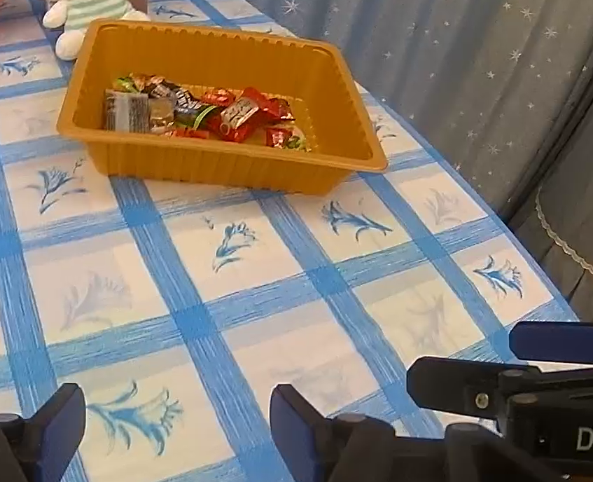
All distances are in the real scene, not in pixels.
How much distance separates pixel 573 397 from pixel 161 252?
326mm

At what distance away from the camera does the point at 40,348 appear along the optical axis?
30.8 cm

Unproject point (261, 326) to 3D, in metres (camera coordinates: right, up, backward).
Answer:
(-0.025, -0.061, -0.371)

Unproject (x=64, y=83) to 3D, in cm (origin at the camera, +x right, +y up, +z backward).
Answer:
(-24.6, 17.6, -51.0)

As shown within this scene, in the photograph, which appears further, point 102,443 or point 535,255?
point 535,255

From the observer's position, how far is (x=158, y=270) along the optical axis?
0.380m

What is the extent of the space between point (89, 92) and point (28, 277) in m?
0.184

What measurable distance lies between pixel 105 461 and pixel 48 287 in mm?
137

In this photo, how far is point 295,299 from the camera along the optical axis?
0.397 metres

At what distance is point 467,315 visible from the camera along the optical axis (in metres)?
0.433

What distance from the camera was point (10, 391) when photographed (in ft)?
0.920

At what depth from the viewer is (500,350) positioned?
16.40 inches

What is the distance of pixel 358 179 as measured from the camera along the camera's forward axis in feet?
1.705

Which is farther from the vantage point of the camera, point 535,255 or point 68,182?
point 535,255

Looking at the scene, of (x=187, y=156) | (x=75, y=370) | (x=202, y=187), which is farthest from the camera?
(x=202, y=187)

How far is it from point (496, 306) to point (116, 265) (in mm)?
329

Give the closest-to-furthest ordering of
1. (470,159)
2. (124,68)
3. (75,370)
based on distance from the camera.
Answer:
(75,370)
(124,68)
(470,159)

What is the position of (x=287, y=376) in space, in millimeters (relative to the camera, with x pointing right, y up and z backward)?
(-4, -92, -348)

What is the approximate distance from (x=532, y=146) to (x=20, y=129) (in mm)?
1285

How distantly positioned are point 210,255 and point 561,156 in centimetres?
122.2

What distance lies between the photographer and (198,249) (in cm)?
40.4

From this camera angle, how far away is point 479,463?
0.086 m

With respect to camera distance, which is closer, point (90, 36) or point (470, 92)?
point (90, 36)
